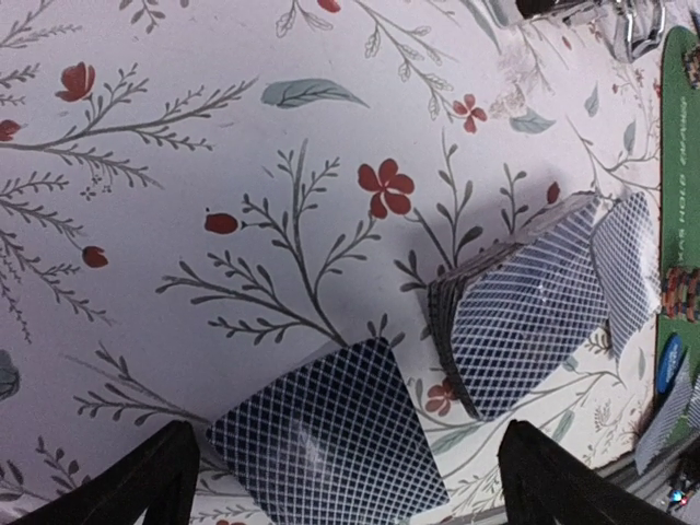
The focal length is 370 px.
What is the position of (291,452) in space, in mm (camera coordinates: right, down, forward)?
(-17, 60, 104)

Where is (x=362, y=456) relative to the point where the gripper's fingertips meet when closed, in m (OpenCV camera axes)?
(0.005, 0.014, 0.018)

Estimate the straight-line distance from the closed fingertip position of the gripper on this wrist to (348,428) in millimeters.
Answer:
17

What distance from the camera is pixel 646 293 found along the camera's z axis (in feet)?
0.58

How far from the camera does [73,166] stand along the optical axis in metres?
0.08

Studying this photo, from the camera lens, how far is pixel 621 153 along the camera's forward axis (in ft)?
0.55

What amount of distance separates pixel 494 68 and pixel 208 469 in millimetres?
176

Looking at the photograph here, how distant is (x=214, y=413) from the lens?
98 mm

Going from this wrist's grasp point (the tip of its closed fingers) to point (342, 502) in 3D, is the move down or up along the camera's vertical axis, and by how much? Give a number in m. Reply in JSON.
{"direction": "down", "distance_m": 0.033}

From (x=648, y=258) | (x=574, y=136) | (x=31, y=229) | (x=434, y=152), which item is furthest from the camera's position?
(x=648, y=258)

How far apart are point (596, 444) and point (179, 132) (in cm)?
27.2

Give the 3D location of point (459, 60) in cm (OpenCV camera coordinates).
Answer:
(4.2, -7.3, 12.0)

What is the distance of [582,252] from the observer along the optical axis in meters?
0.14

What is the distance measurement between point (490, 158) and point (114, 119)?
12.4cm

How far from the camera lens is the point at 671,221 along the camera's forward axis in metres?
0.20

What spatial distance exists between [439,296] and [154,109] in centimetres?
9.7

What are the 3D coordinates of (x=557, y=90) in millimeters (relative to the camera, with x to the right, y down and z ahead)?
(97, -78, 142)

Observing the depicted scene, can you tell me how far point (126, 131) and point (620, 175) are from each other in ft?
0.74

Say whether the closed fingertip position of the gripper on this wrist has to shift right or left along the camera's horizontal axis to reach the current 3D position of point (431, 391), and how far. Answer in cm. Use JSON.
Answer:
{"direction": "right", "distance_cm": 3.0}

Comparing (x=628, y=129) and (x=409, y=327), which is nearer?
(x=409, y=327)

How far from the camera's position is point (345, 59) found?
0.343ft

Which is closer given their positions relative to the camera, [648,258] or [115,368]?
[115,368]

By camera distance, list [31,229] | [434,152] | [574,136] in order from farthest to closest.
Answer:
[574,136]
[434,152]
[31,229]

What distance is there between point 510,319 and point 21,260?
0.16 m

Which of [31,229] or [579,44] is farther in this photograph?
[579,44]

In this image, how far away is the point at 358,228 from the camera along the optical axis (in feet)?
0.36

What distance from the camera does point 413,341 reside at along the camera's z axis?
0.395 ft
